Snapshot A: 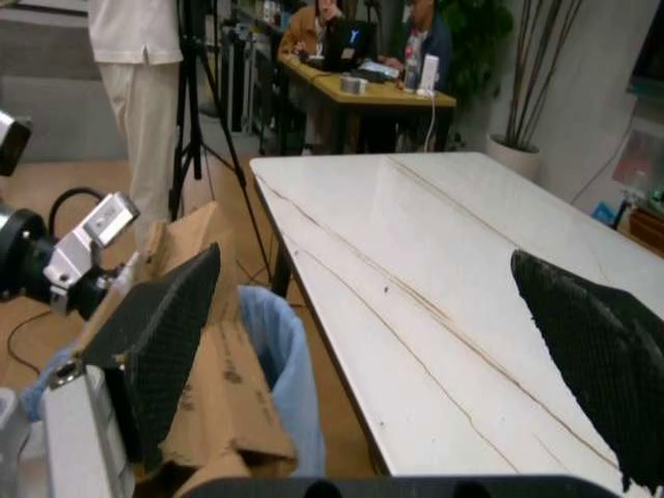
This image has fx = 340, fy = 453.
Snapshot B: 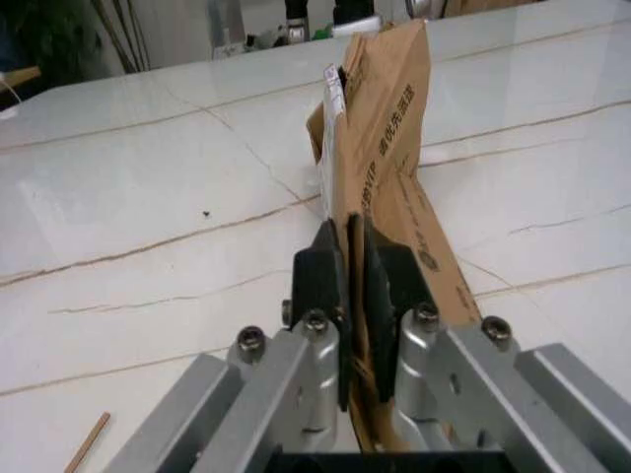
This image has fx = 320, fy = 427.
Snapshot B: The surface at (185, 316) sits 0.20 m from the camera.
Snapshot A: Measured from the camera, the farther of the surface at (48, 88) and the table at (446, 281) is the surface at (48, 88).
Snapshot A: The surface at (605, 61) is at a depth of 2.11 m.
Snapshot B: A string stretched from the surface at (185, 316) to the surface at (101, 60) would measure 3.07 m.
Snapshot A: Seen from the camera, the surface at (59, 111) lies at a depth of 2.87 m.
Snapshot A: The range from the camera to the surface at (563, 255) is 0.68 m.
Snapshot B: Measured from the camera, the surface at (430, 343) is 0.08 m away.
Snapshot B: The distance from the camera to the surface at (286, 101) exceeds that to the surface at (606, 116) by 0.17 m.
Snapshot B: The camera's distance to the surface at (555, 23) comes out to 0.48 m.
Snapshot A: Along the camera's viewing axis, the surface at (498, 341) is 0.47 m out.
